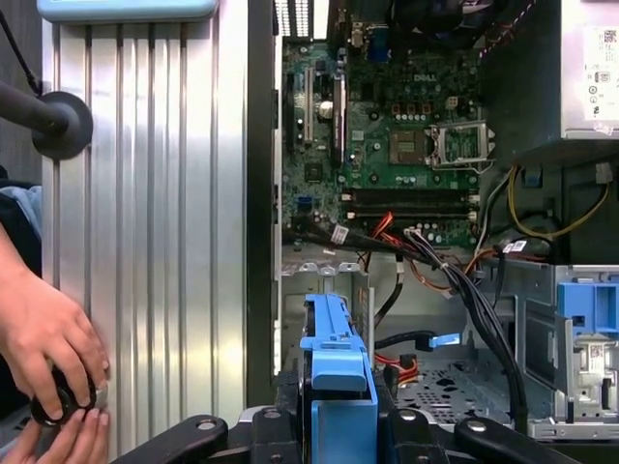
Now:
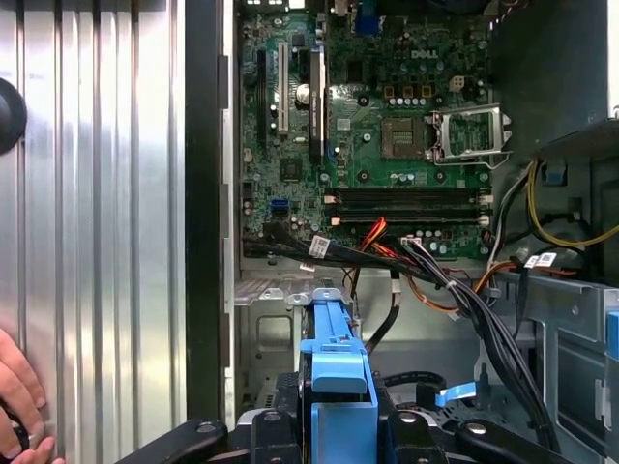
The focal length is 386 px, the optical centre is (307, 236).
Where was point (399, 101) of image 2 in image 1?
[404, 116]
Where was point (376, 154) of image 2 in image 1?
[384, 160]
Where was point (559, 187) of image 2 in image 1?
[536, 188]
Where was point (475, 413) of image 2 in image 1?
[464, 375]
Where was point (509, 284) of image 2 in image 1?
[493, 268]
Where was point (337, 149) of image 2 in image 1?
[352, 156]
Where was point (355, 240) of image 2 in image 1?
[366, 231]
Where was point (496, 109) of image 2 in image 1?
[483, 125]
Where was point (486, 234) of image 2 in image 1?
[474, 226]
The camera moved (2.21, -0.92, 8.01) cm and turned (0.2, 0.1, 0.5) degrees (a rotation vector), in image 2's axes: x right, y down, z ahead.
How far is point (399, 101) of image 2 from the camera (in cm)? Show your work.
Same point in image 1: (404, 116)
Lens distortion: small
With the camera's turn undone = (404, 116) rotated by (-0.2, -0.1, -0.5) degrees = (402, 117)
Disparity in y = 117 - 101 = 16 px
Pixels from centre = 117 - 236 = -119 px
Depth = (focal length × move down - pixels from centre × move ahead) / disparity = (386 × (-0.92) - (-119) × 8.01) / 16 = (-355.12 - (-953.19)) / 16 = 598.07 / 16 = 37.4 cm
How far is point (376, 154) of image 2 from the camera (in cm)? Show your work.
Same point in image 1: (384, 160)
Lens distortion: small
With the camera's turn undone = (384, 160) rotated by (-0.2, -0.1, -0.5) degrees = (383, 161)
Disparity in x = 383 - 376 = 7 px, too small to triangulate
Depth ≈ 37.7 cm
